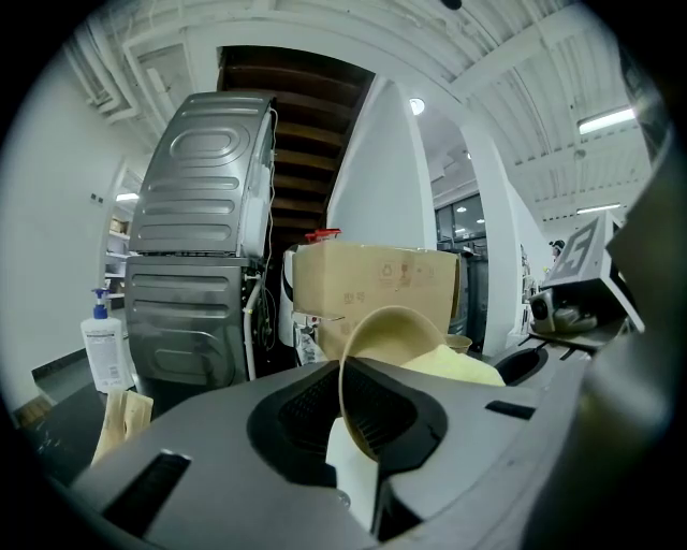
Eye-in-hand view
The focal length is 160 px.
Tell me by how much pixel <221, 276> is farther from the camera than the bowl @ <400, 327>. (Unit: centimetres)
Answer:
~32.1 centimeters
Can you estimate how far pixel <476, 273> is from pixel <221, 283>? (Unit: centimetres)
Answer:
~173.7 centimeters
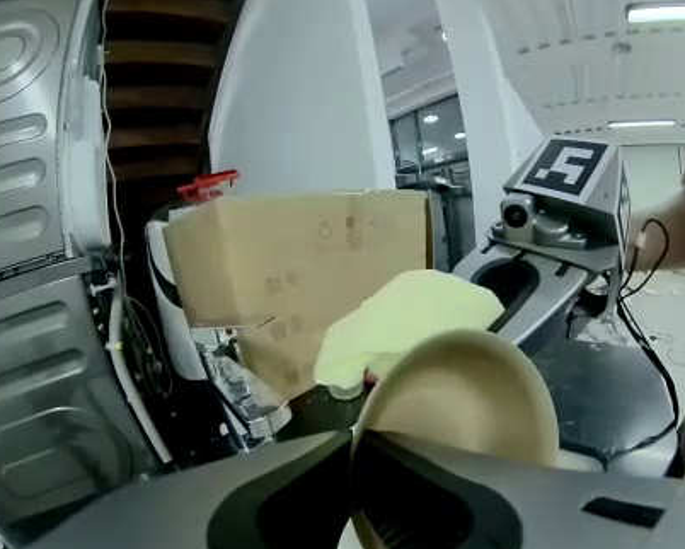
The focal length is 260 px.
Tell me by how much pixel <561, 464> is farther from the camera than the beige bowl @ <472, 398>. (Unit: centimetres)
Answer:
~4.0 centimeters
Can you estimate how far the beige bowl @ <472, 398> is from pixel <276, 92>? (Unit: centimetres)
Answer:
~141.2 centimeters
